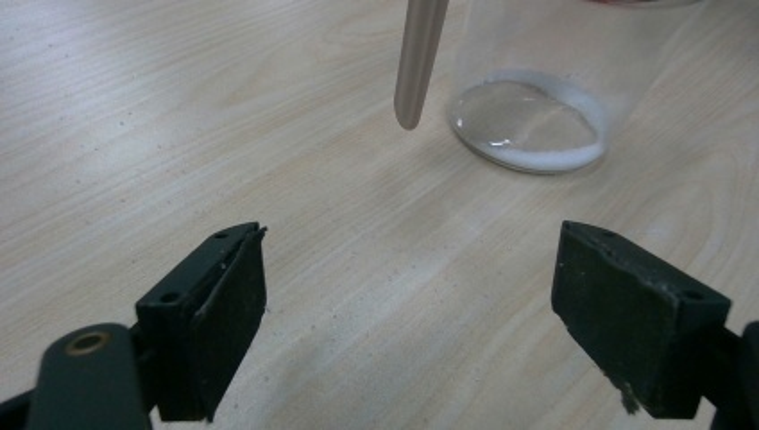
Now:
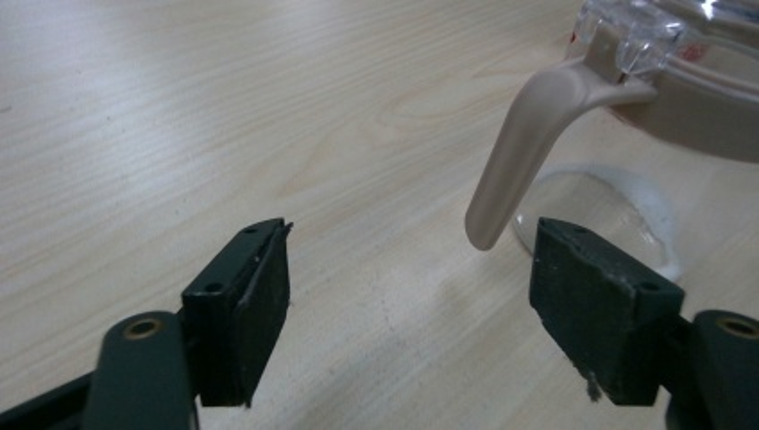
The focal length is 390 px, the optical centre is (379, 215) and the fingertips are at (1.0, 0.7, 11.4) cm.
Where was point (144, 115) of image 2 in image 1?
[87, 42]
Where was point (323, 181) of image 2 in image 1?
[267, 92]
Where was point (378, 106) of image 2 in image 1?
[324, 27]
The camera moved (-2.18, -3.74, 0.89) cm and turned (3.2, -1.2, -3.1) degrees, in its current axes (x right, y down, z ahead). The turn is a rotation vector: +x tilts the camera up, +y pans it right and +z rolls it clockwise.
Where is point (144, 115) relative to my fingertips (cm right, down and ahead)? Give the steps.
Match in image 1: (87, 42)
Lens distortion: small
With the camera's turn undone = (87, 42) rotated by (-3.2, 1.2, 3.1) degrees = (115, 55)
Shift in y = 55 − 115 = -60 px
Pixels from centre = 55 − 215 = -160 px
Depth = (focal length × move down − pixels from centre × move ahead) / shift = (390 × (-3.74) − (-160) × 0.89) / (-60) = (-1458.6 − (-142.4)) / (-60) = -1316.2 / (-60) = 21.9 cm
Right of the camera ≈ -13.3 cm
Down from the camera ≈ -5.7 cm
From the fingertips = (right, down, depth) − fingertips = (-13.3, -5.7, 21.9) − (1.0, 0.7, 11.4) = (-14.3, -6.4, 10.5) cm
Would closing now pinch that exact spot? no
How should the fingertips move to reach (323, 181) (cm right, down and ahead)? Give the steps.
Match in image 1: (267, 92)
Lens distortion: small
With the camera's turn undone = (267, 92) rotated by (-3.2, 1.2, 3.1) degrees = (284, 111)
Shift in y = 111 − 181 = -70 px
Pixels from centre = 111 − 215 = -104 px
Depth = (focal length × move down − pixels from centre × move ahead) / shift = (390 × (-3.74) − (-104) × 0.89) / (-70) = (-1458.6 − (-92.56)) / (-70) = -1366.04 / (-70) = 19.5 cm
Right of the camera = (x − centre x) × depth / focal length = (323 − 379) × 19.5 / 390 = -2.8 cm
Down from the camera = (y − centre y) × depth / focal length = (181 − 215) × 19.5 / 390 = -1.7 cm
From the fingertips = (right, down, depth) − fingertips = (-2.8, -1.7, 19.5) − (1.0, 0.7, 11.4) = (-3.8, -2.4, 8.1) cm
Would closing now pinch that exact spot? no
